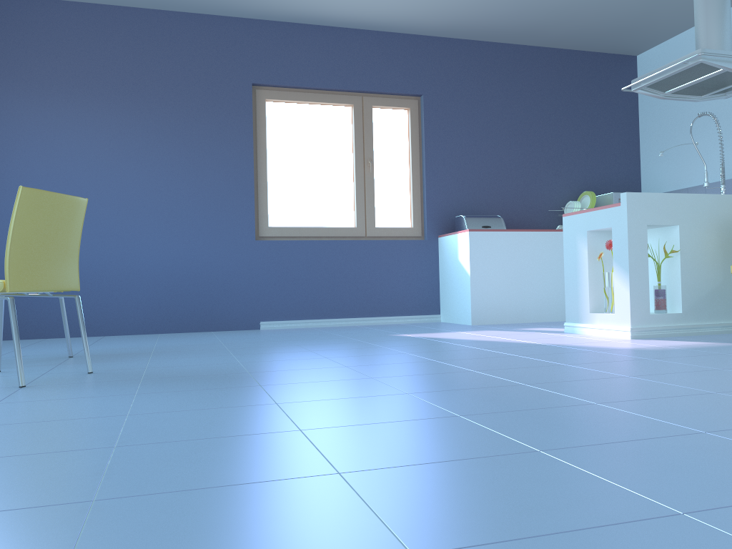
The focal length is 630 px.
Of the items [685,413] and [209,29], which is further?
[209,29]

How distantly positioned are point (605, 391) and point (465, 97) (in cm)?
426

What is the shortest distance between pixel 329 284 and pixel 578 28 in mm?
3077

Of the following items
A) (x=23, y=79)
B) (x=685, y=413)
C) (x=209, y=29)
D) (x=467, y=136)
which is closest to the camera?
(x=685, y=413)

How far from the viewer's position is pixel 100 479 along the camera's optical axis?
1.08 m

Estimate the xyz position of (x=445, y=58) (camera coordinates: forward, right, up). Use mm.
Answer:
(5581, 702, 1904)

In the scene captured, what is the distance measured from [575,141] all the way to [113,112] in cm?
404

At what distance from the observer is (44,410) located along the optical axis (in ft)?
5.71

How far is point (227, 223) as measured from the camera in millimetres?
5003

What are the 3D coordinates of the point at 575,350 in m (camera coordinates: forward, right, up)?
(2.93, 0.97, -0.35)

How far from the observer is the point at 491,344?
132 inches

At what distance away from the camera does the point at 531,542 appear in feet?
2.54

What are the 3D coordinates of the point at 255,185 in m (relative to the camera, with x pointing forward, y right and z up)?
(5.14, -0.89, 0.72)

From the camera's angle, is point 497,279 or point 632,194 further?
point 497,279

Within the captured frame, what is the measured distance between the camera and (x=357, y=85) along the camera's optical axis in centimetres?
534

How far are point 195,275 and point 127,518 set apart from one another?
13.7 feet

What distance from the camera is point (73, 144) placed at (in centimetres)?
469

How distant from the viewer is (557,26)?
540 centimetres

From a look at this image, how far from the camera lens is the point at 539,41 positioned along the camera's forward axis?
5.74 meters

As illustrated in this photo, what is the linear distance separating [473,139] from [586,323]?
238 centimetres

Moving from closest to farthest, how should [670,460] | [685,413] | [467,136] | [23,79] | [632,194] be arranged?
1. [670,460]
2. [685,413]
3. [632,194]
4. [23,79]
5. [467,136]

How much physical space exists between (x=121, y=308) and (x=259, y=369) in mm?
2663

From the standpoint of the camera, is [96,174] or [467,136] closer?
[96,174]
